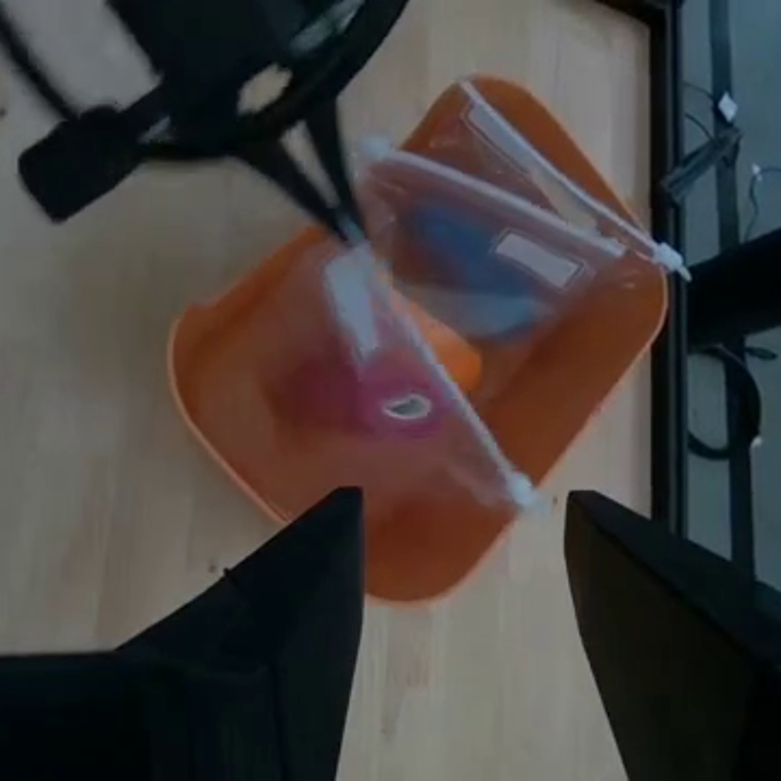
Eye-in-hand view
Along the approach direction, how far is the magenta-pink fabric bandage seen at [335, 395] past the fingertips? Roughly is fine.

0.29 m

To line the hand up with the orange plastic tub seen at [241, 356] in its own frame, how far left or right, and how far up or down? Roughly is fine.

0.11 m left, 0.07 m down

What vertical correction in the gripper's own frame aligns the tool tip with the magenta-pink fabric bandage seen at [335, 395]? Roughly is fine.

0.09 m down

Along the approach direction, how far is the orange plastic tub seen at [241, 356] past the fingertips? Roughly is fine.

0.31 m

